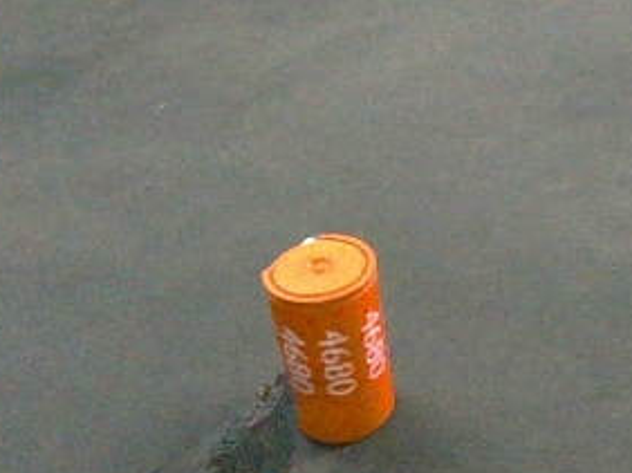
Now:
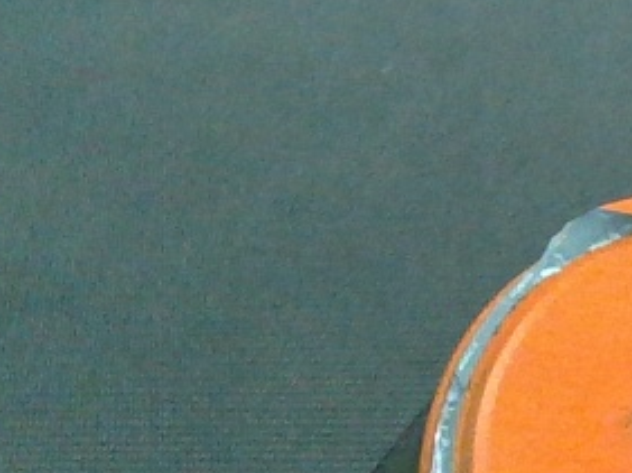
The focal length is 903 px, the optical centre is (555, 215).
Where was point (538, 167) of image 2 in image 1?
[391, 224]
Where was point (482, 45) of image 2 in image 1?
[376, 163]
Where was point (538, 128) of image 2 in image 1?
[396, 206]
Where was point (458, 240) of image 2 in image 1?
hidden
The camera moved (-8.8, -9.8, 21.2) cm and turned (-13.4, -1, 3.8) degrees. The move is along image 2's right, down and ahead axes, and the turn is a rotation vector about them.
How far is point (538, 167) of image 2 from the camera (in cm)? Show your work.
Match in image 1: (391, 224)
Lens distortion: small
Corrected for the turn = (391, 224) rotated by (13.4, 1, -3.8) degrees = (397, 21)
Shift in y = 21 − 167 = -146 px
Pixels from centre = 21 − 215 = -194 px
Depth = (focal length × move down − pixels from centre × move ahead) ÷ shift = (903 × (-9.8) − (-194) × 21.2) ÷ (-146) = (-8849.4 − (-4112.8)) ÷ (-146) = -4736.6 ÷ (-146) = 32.4 cm
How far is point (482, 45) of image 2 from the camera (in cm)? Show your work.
Match in image 1: (376, 163)
Lens distortion: small
Corrected for the turn = (376, 163) rotated by (13.4, 1, -3.8) degrees = (375, -43)
Shift in x = 375 − 482 = -107 px
Pixels from centre = 375 − 555 = -180 px
Depth = (focal length × move right − pixels from centre × move ahead) ÷ shift = (903 × (-8.8) − (-180) × 21.2) ÷ (-107) = (-7946.4 − (-3816)) ÷ (-107) = -4130.4 ÷ (-107) = 38.6 cm
